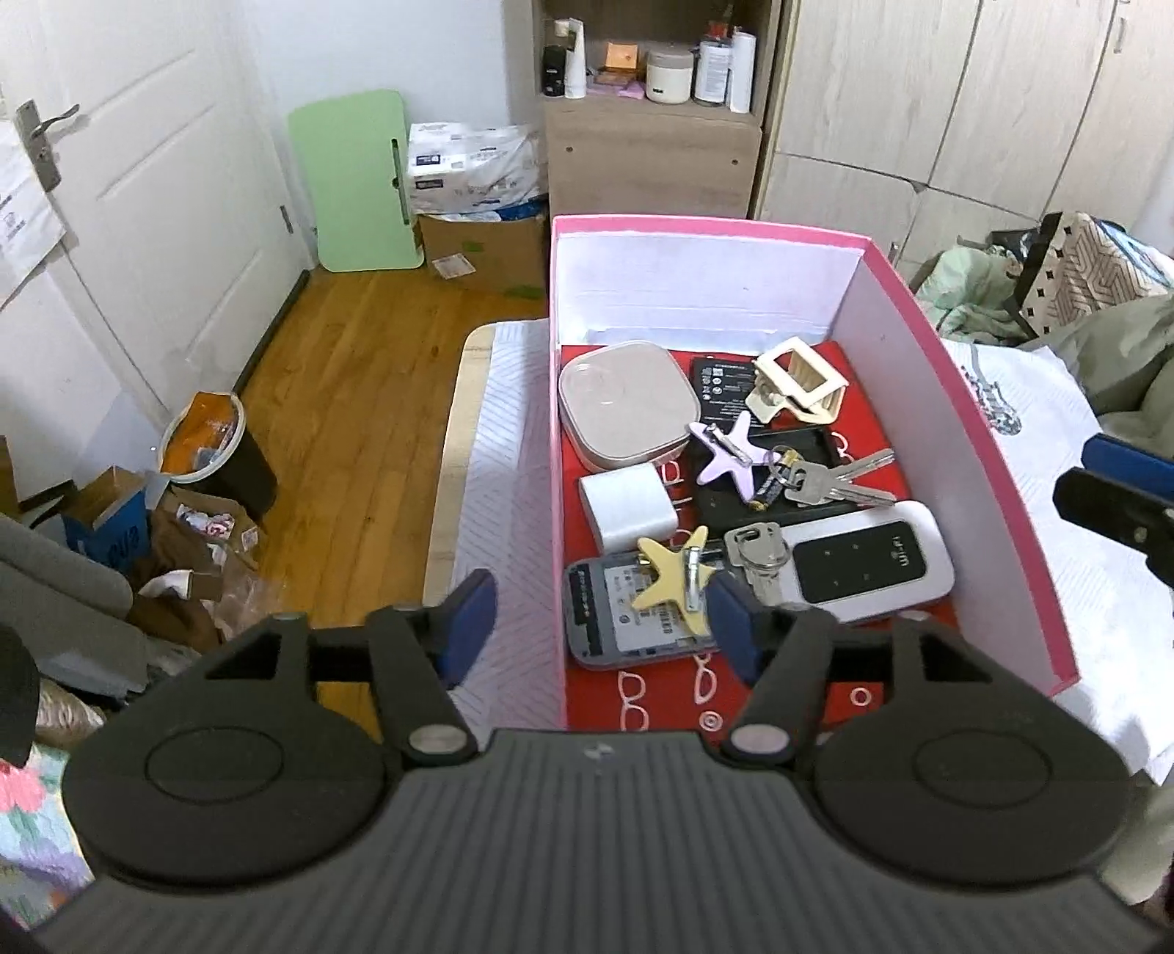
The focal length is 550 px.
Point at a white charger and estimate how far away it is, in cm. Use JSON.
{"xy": [628, 507], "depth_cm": 27.0}
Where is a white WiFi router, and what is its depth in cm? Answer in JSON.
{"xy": [870, 562], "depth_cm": 23.7}
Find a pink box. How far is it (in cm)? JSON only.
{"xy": [976, 434], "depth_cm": 21.6}
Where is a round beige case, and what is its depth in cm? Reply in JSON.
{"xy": [624, 401], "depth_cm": 30.0}
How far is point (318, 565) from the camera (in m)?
0.997
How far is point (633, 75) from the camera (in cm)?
96.8
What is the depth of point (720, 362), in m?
0.342
